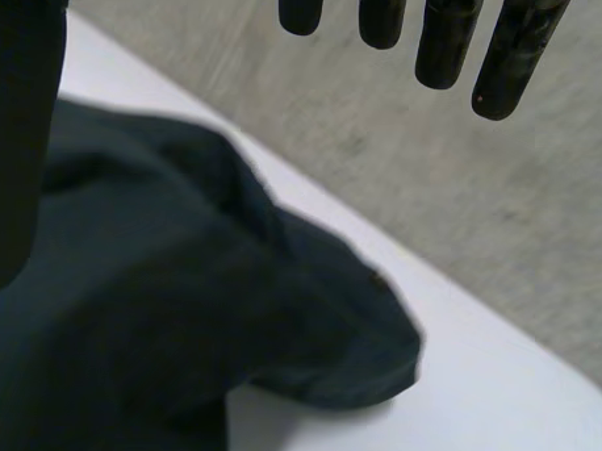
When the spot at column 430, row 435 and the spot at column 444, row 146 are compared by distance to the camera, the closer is the spot at column 430, row 435.
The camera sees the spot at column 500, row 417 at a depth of 47.9 centimetres.
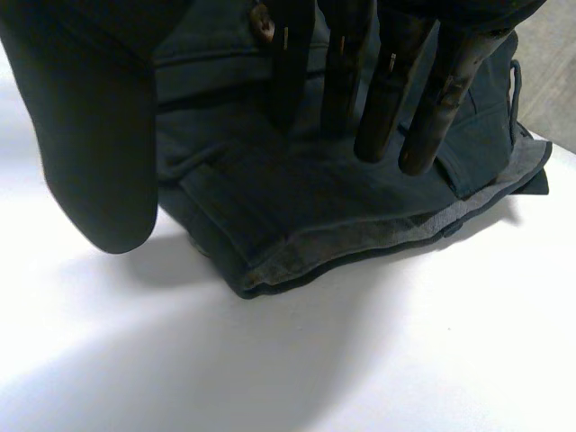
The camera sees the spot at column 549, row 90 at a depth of 59.4 centimetres.
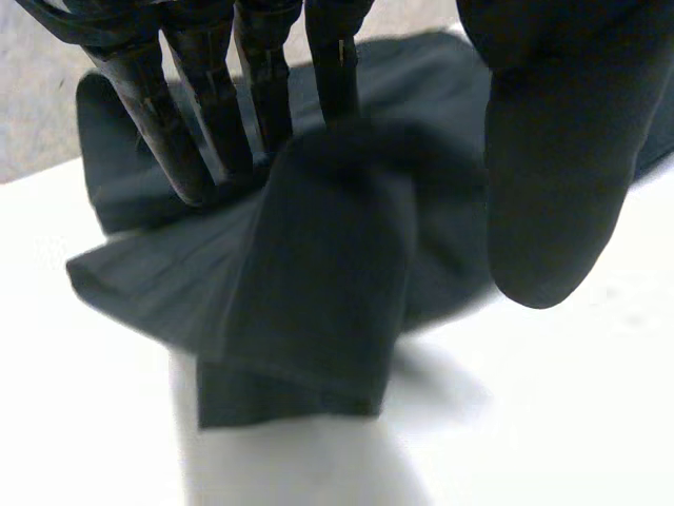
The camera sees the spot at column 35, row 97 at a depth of 57.1 centimetres.
